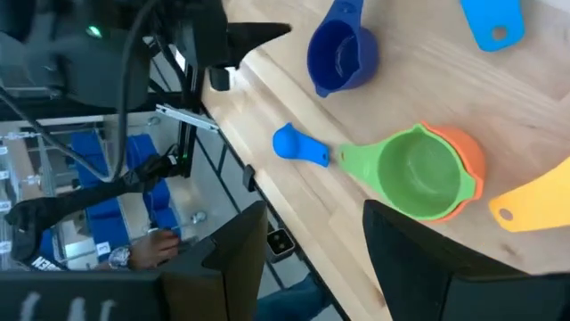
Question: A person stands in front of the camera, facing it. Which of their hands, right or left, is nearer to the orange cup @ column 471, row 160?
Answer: left

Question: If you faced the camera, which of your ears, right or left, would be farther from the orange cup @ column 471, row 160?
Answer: right

